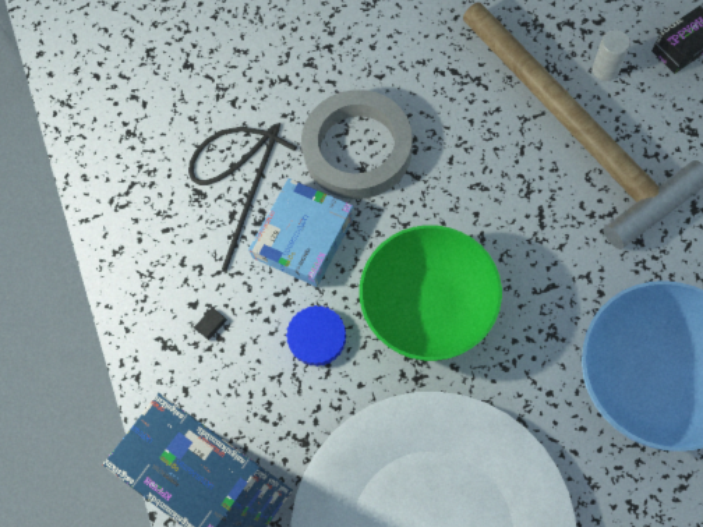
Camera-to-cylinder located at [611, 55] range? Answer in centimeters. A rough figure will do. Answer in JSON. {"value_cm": 83}
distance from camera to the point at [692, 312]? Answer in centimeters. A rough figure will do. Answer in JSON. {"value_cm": 76}
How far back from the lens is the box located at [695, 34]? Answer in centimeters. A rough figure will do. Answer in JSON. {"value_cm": 85}
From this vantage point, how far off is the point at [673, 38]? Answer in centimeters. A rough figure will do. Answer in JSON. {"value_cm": 85}
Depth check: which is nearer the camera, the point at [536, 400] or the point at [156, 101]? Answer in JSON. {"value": "point at [536, 400]"}
